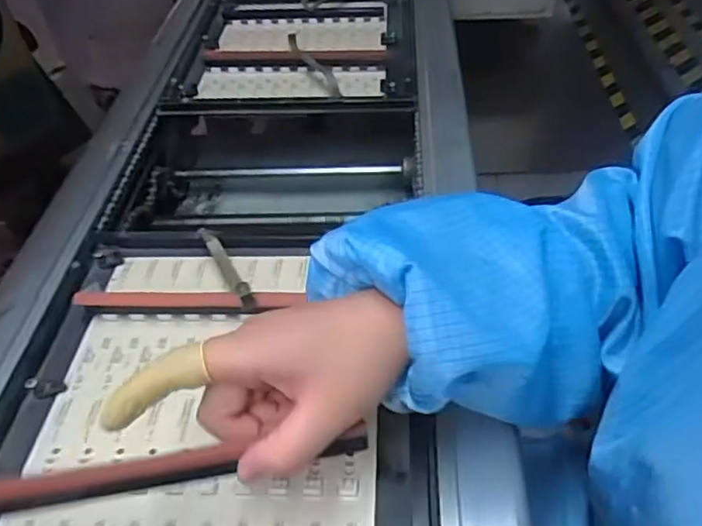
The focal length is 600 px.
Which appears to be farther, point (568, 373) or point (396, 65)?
point (396, 65)

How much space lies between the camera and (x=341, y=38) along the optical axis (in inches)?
30.53

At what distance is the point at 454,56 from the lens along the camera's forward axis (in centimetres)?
67.3

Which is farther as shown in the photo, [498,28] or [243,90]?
[498,28]

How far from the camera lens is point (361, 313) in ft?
0.94

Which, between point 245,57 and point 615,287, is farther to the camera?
point 245,57

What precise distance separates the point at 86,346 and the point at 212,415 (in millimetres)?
180

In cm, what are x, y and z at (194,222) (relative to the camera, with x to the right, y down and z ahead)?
(-16.2, -4.1, 62.8)

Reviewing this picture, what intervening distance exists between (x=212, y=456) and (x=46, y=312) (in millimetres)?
236

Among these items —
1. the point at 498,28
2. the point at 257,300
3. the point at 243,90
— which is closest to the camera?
the point at 257,300

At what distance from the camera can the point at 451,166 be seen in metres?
0.57

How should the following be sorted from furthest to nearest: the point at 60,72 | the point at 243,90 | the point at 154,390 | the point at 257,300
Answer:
the point at 60,72, the point at 243,90, the point at 257,300, the point at 154,390

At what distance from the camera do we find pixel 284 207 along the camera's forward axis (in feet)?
2.34

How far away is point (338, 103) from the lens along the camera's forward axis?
0.63 metres

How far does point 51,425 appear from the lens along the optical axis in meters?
0.38

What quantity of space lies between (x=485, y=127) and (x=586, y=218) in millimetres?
1976

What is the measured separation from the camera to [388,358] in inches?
10.97

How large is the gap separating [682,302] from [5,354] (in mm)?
424

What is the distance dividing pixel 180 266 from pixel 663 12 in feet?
7.64

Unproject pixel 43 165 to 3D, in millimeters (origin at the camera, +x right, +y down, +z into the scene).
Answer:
(-323, -102, 646)

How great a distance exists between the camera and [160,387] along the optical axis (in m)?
0.27

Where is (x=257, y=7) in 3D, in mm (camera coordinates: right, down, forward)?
(-120, -332, 799)

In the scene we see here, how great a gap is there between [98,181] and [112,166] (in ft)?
0.07
